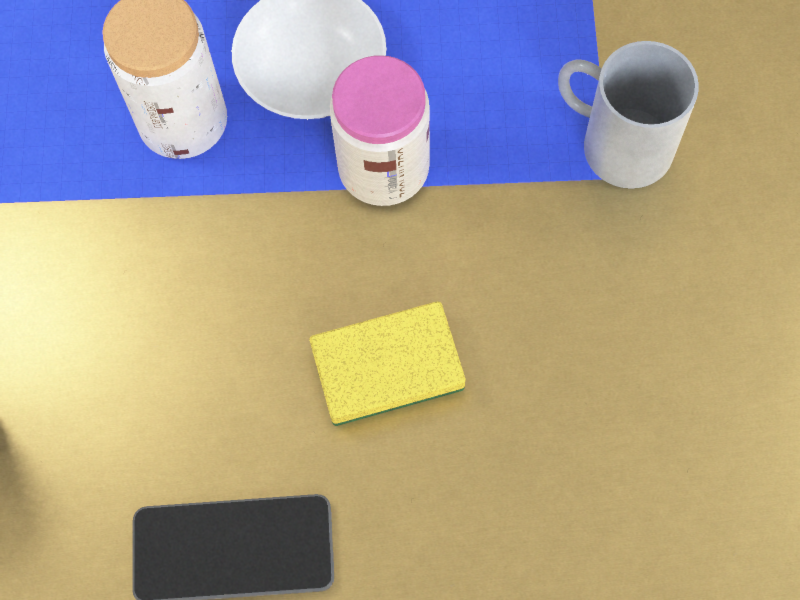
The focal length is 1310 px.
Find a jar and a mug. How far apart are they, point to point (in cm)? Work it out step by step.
Jar: pixel (165, 75), depth ~ 103.6 cm
Mug: pixel (640, 97), depth ~ 114.7 cm
Difference across the image ~ 39.6 cm
Depth difference = 114.7 - 103.6 = 11.1 cm
Distance = sqrt(difference across the image**2 + depth difference**2) = sqrt(39.6**2 + 11.1**2) = 41.1 cm
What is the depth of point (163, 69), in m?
1.025
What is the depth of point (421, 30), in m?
1.205
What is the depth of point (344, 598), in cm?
102.8
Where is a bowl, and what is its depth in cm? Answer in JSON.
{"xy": [302, 51], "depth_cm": 119.5}
